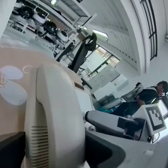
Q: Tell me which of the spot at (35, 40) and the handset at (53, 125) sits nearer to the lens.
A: The handset at (53, 125).
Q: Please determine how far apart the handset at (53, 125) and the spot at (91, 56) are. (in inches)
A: About 224.6 in.
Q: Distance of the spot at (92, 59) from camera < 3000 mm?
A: No.
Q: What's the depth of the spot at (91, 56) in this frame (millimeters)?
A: About 5416 mm.
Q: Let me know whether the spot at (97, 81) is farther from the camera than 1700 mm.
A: Yes.
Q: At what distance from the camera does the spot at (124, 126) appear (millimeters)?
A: About 120 mm.
